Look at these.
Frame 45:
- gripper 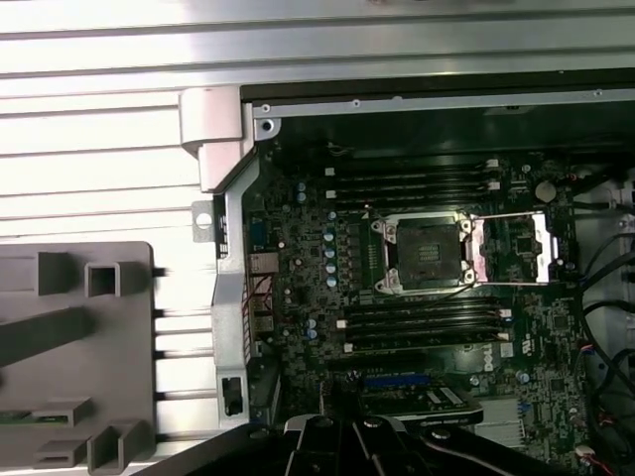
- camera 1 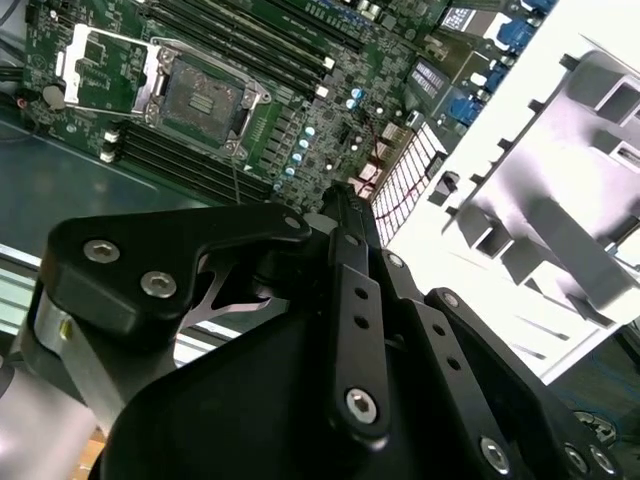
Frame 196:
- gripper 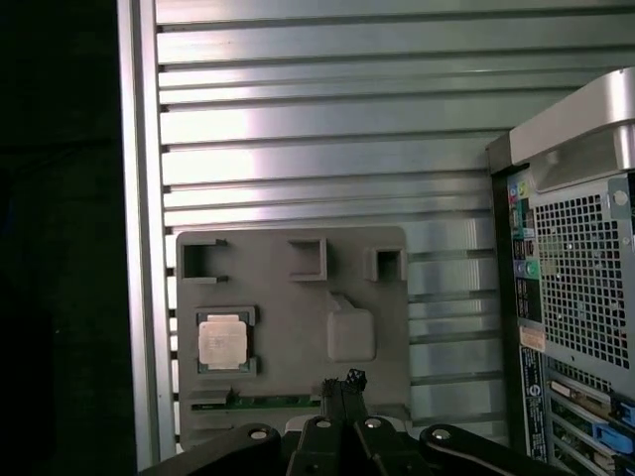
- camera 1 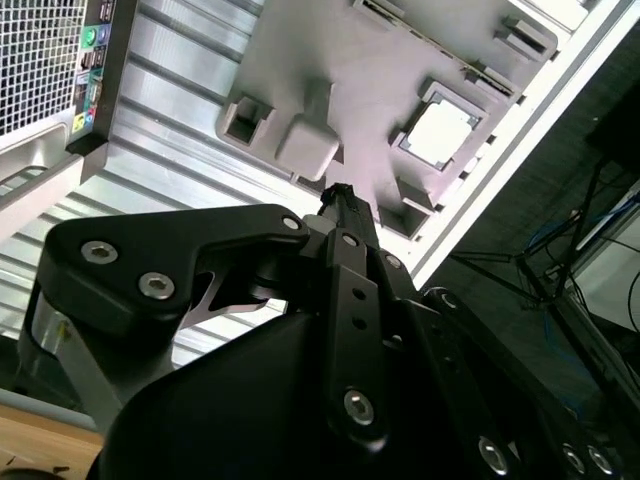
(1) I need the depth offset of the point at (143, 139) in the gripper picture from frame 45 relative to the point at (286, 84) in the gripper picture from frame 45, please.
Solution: Estimated 16.7 centimetres.
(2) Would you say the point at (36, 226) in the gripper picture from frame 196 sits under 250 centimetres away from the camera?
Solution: Yes
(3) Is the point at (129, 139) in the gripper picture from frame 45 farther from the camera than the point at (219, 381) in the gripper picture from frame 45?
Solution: Yes
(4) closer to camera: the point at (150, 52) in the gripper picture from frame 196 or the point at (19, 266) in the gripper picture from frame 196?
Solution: The point at (150, 52) in the gripper picture from frame 196 is in front.
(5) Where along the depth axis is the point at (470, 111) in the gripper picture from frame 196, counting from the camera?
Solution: The depth is 38.6 centimetres.
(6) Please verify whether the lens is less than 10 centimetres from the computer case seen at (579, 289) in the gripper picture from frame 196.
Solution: No
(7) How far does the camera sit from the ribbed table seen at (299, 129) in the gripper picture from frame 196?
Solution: Maybe 38.3 centimetres.
